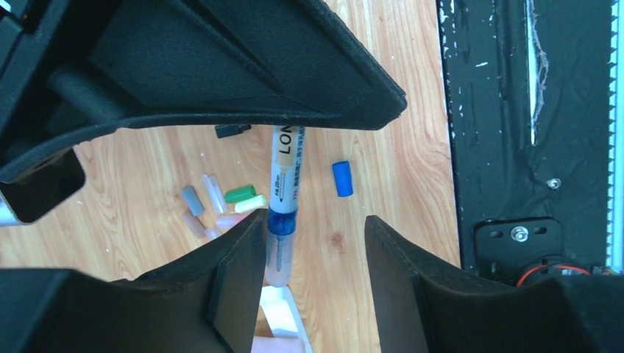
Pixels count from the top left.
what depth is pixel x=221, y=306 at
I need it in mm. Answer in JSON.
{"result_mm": 77}
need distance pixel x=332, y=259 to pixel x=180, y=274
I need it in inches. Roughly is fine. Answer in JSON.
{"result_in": 10}
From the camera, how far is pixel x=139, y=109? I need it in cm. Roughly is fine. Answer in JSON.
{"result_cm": 9}
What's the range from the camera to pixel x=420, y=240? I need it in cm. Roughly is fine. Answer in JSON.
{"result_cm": 31}
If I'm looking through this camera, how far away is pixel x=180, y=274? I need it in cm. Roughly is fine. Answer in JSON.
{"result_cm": 7}
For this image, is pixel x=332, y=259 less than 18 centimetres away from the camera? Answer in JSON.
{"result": false}
